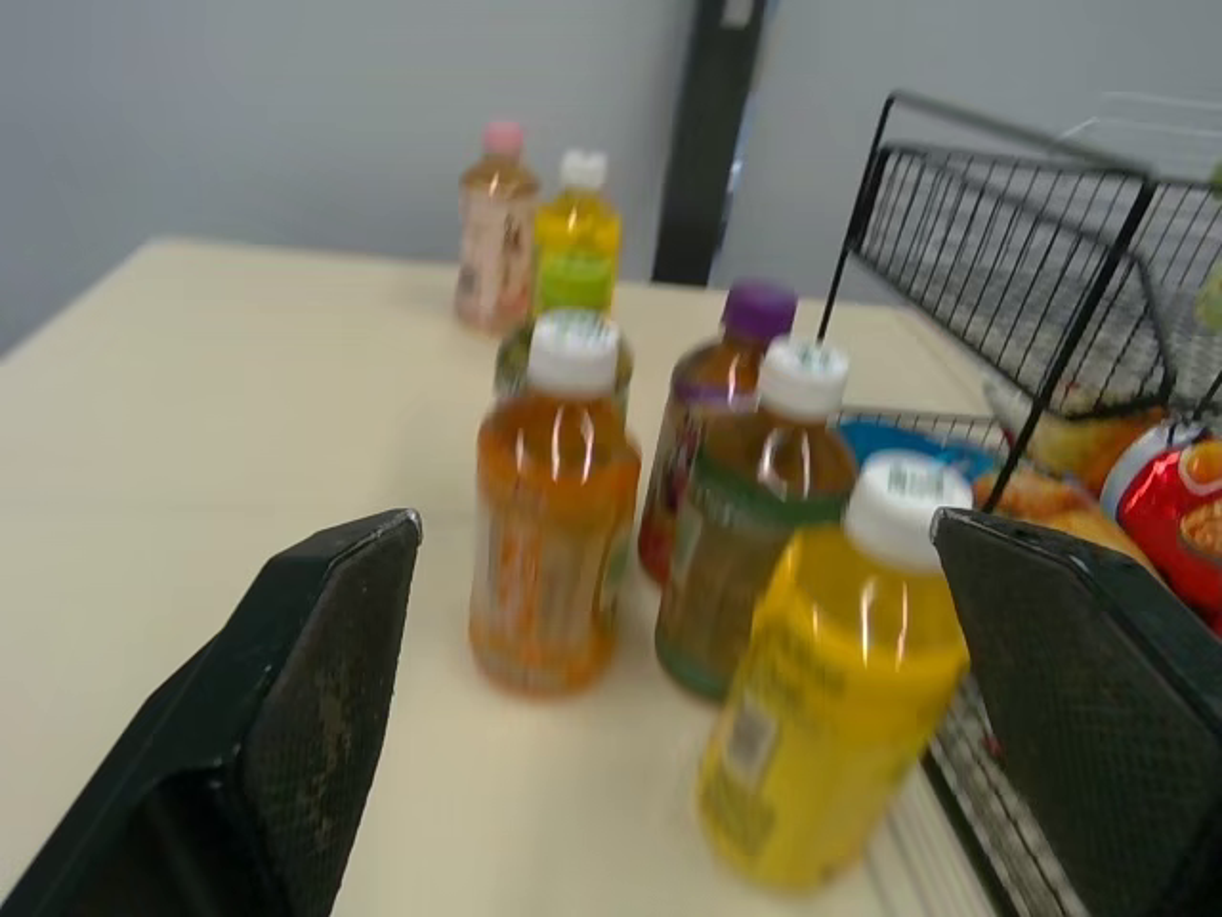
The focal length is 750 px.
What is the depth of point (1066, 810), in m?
0.074
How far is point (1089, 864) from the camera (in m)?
0.070
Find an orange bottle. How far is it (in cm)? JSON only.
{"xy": [558, 453], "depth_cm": 26.0}
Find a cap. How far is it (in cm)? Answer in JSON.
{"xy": [902, 488], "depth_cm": 20.1}
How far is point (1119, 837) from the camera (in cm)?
6.6
